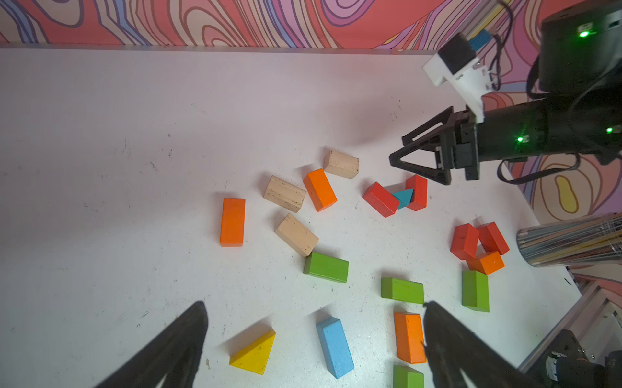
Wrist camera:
### Where's the light blue brick @ (340, 364) relative to the claw, left or right?
The light blue brick @ (340, 364)? right.

### How far forward until the jaws are level with the orange block @ (234, 205) in m?
Looks like 0.200 metres.

### The gripper needs to line up with the orange brick @ (409, 328); what side-to-side move does that take in m?
Around 0.145 metres to the right.

### Where do I need to move, side to side and up and down, to be pointing at the yellow triangle @ (251, 357) in m?
The move is 0.071 metres to the left and 0.191 metres down.

### How far should the hand move laterally to line up with the orange block @ (234, 205) in m?
0.108 metres to the left or so.

### Need the vertical delta between the gripper's pointing axis and the light blue brick @ (340, 364) in tool coordinates. (Unit: m)
Target offset 0.227 metres down.

### Does the TCP fall short of the orange brick @ (409, 328) after 0.3 metres along its heading?
No.

### The yellow triangle @ (251, 357): how far in front of the fingers, along the direction the hand points in m?
Roughly 0.082 metres.

